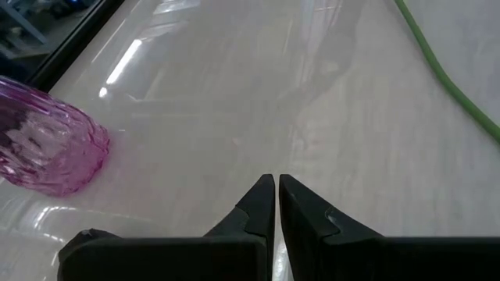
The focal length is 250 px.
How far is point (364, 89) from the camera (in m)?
0.173
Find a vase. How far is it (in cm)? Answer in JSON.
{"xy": [47, 148], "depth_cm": 16.0}
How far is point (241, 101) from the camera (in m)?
0.200
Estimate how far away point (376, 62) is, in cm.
18.2
